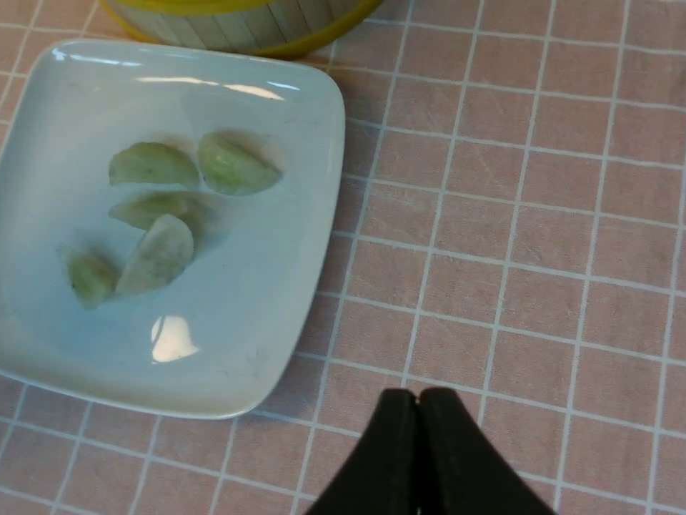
Report the depth value at the surface at column 176, row 267.
Options: 16.6 inches | 32.7 inches | 8.4 inches | 64.6 inches
Answer:
16.6 inches
How far from the pink checked tabletop at column 602, row 251 is the surface at column 0, row 387?
Options: 15.3 inches | 30.5 inches
Answer:
15.3 inches
What's the depth of the surface at column 16, row 355 in this frame?
Options: 3.6 inches | 6.0 inches | 17.0 inches | 10.1 inches
Answer:
17.0 inches
